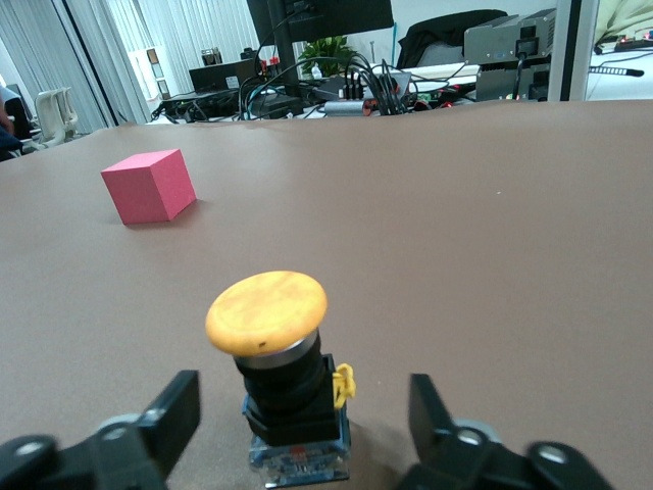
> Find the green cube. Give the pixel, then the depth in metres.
I can't answer that: there isn't a green cube in the photo.
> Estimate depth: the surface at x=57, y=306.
By my estimate, the surface at x=57, y=306 is 0.292 meters from the camera.
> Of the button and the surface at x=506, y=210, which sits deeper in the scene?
Of the button and the surface at x=506, y=210, the more remote from the camera is the surface at x=506, y=210.
